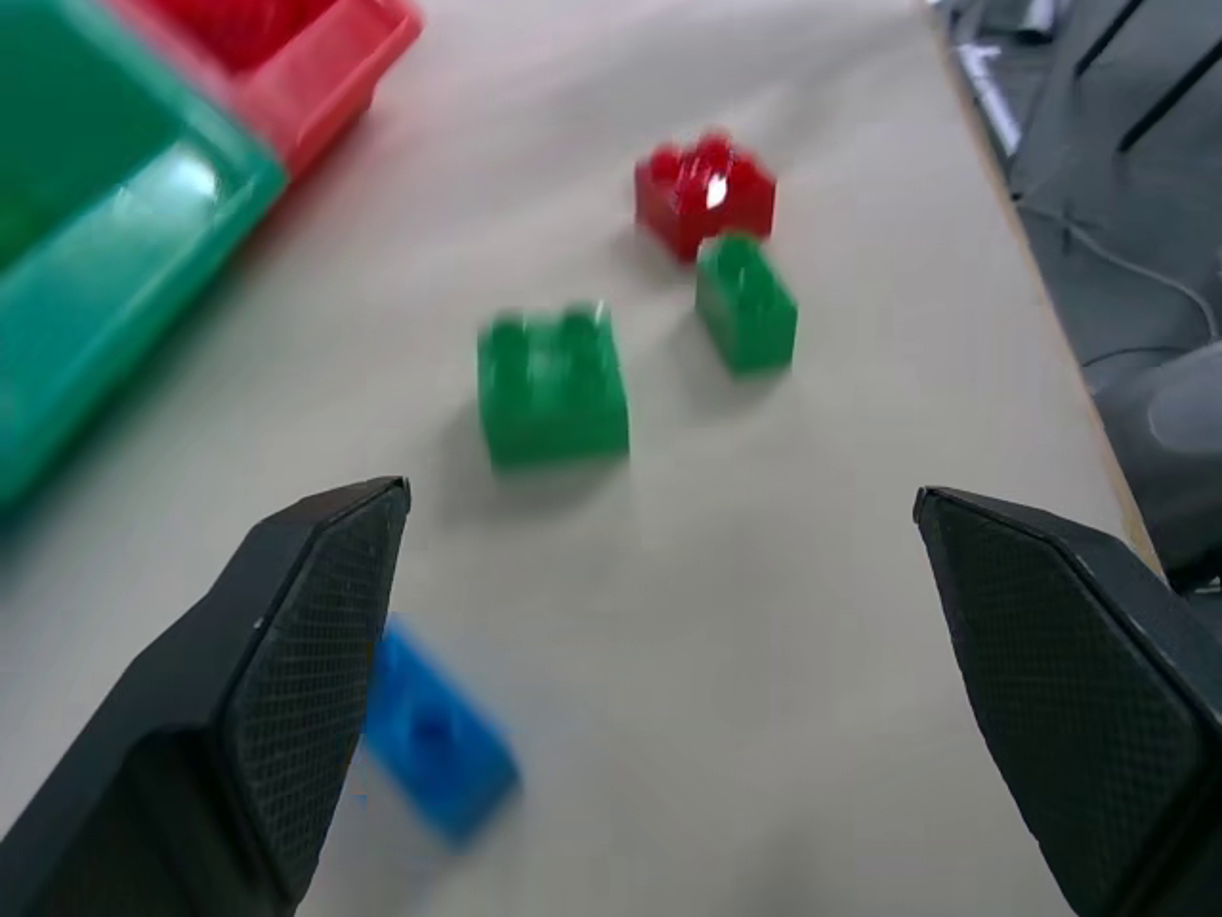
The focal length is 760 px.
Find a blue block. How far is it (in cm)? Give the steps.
Pixel: (436, 734)
Edge pixels: (388, 769), (465, 695)
Size in pixels = √((465 - 388)² + (769 - 695)²) = 107 px
Real size ≈ 1.5 cm
Distance from the camera = focal length · real size / size in pixels = 760 · 1.5 / 107 = 10.7 cm
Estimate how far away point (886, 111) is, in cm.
27.7
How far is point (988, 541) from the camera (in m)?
0.085
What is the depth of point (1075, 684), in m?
0.069
